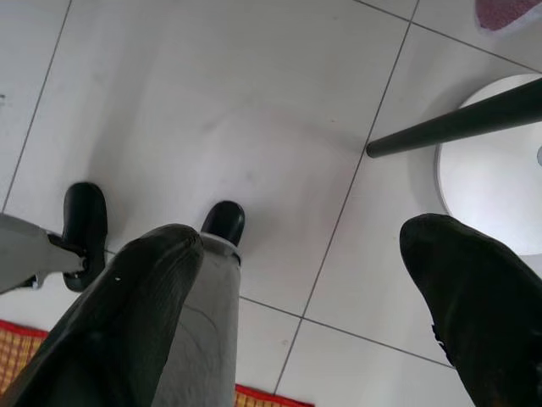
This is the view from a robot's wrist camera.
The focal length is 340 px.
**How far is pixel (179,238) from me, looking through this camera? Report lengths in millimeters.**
around 86 millimeters

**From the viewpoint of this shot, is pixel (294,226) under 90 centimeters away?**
yes

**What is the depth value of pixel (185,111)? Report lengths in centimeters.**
around 61.3 centimeters

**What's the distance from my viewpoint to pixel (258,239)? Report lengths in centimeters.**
around 63.0 centimeters

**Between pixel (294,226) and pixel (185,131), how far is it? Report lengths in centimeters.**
around 26.3 centimeters

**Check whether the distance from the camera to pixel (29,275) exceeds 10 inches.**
yes

